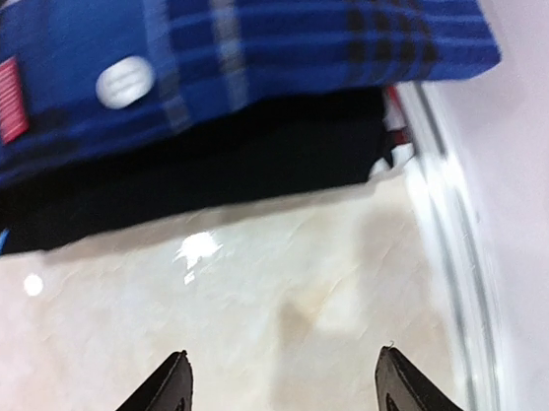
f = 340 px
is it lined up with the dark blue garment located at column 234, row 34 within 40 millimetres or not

no

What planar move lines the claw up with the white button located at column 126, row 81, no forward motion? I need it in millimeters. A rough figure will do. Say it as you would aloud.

forty-five millimetres to the left, then eighty-one millimetres up

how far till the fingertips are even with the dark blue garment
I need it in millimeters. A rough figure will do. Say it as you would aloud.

thirty-seven millimetres

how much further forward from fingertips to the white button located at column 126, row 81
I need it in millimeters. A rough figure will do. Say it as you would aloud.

twenty-nine millimetres

